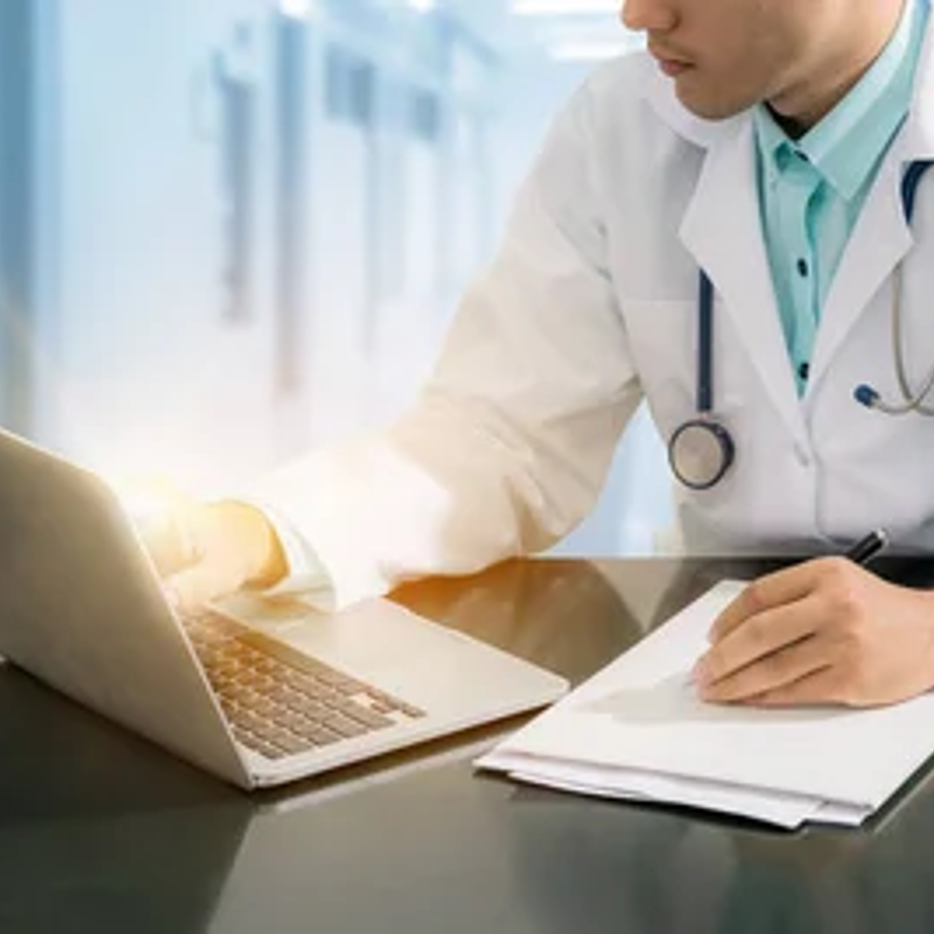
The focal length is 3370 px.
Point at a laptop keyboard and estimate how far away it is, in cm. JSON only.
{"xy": [285, 690], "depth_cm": 171.8}
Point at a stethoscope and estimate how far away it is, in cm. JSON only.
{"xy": [715, 442], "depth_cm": 218.5}
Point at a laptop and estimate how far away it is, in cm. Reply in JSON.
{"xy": [162, 655], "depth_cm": 157.9}
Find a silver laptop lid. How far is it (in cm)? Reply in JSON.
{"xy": [54, 571], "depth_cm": 165.1}
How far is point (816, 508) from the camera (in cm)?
217.4
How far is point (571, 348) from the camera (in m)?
2.236
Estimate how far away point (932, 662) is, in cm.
170.0
